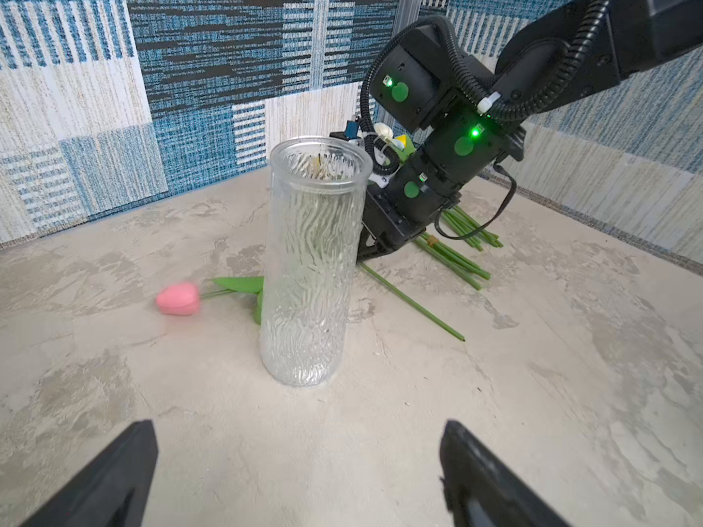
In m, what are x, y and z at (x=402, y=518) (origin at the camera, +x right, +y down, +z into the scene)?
(0.035, 0.176, 0.256)

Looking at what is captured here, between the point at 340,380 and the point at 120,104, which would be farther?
the point at 120,104

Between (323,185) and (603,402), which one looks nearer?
(323,185)

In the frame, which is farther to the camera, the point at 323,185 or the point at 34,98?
the point at 34,98

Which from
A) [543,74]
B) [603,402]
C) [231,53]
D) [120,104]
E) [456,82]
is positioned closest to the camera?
[543,74]

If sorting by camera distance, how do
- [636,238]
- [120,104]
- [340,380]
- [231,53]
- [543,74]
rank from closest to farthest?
1. [543,74]
2. [340,380]
3. [120,104]
4. [231,53]
5. [636,238]

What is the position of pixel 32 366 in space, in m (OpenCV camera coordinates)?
(-0.306, 0.094, 0.267)

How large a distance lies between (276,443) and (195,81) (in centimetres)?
49.7

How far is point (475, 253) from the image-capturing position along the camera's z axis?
20.32 inches

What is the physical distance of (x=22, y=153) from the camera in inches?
13.89

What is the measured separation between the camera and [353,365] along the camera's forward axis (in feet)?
1.112

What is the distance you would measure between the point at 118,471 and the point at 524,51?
0.315 meters

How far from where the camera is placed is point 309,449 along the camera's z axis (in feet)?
0.898

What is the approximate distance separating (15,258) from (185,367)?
28.8 cm

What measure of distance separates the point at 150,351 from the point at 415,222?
30.0 centimetres

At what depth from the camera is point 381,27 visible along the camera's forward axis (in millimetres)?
709

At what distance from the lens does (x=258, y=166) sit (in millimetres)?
647

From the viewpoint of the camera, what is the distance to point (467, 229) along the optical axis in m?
0.546

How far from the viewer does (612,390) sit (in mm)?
379

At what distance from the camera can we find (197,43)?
452 mm

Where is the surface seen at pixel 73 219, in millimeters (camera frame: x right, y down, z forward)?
(-423, -63, 430)

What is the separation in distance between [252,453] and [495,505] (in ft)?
0.765

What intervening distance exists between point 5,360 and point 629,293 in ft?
2.401
